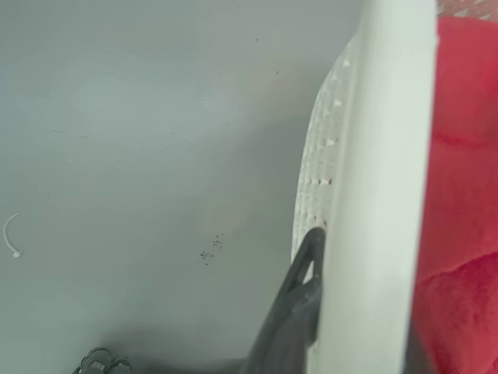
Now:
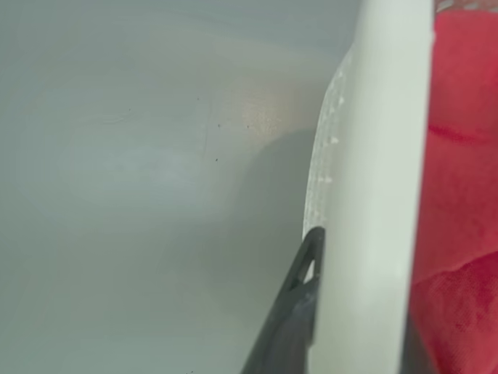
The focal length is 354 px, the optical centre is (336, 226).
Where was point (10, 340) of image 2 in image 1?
[119, 75]
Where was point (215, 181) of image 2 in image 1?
out of view
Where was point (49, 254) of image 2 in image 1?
[146, 23]
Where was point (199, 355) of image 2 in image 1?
[228, 105]
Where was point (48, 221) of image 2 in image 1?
[147, 3]
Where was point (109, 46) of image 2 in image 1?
out of view
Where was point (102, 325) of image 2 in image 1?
[173, 74]
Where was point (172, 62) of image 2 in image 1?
out of view
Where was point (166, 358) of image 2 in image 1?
[209, 103]
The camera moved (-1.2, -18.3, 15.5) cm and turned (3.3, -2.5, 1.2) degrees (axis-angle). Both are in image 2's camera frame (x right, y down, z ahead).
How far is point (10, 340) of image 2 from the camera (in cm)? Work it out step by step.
In image 1: (119, 75)
Lens distortion: too large to triangulate
Depth ≈ 18.7 cm
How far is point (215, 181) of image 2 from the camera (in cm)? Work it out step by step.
In image 1: out of view, so can't triangulate
Depth ≈ 20.5 cm
